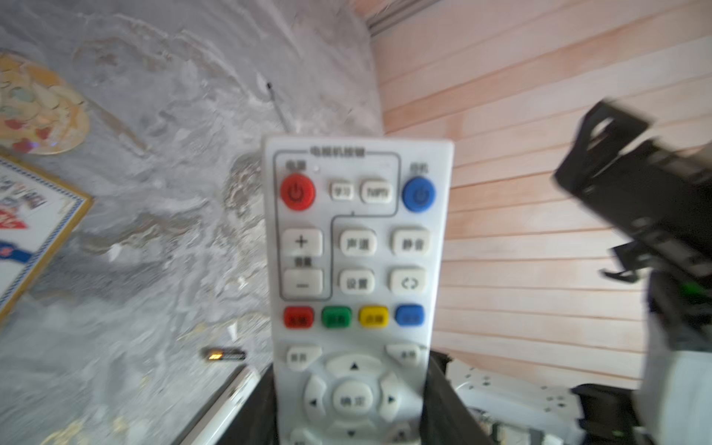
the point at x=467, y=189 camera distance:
68.6 centimeters
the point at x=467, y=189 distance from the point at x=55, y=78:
73.9 centimeters
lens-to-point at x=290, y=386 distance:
7.5 centimeters
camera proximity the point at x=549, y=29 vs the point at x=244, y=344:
The point at x=244, y=344
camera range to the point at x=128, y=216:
20.7 centimeters
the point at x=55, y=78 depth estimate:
17.3 centimeters
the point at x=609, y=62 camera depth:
50.3 centimeters
